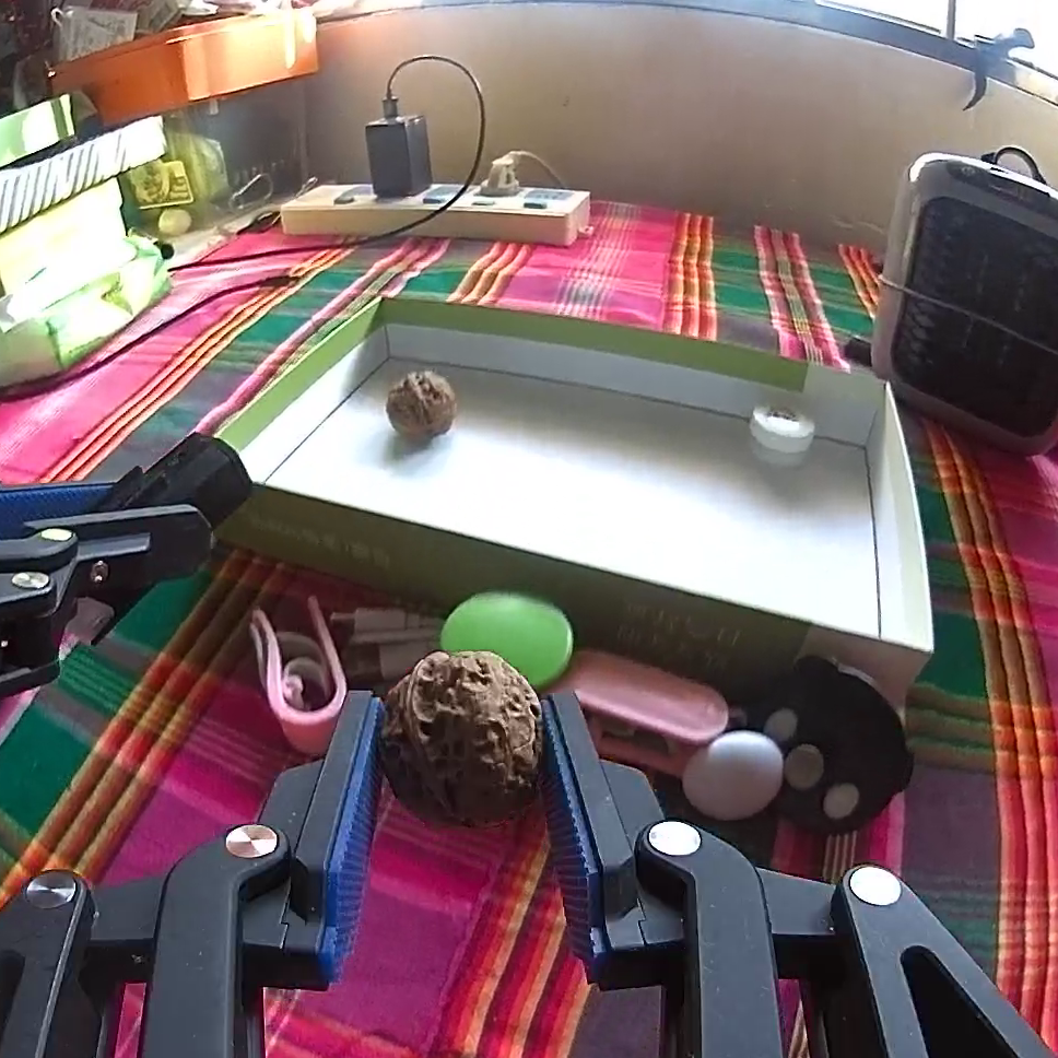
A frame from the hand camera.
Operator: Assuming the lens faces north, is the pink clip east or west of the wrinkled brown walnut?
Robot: West.
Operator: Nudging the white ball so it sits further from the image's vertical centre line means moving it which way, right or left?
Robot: Right.
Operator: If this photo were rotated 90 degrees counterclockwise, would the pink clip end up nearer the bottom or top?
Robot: Bottom.
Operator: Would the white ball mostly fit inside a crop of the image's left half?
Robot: No.
